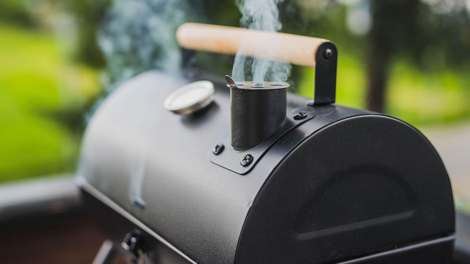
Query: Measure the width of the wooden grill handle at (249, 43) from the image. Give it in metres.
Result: 0.023 m
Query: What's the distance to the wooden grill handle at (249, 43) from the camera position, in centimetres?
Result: 61.1 cm
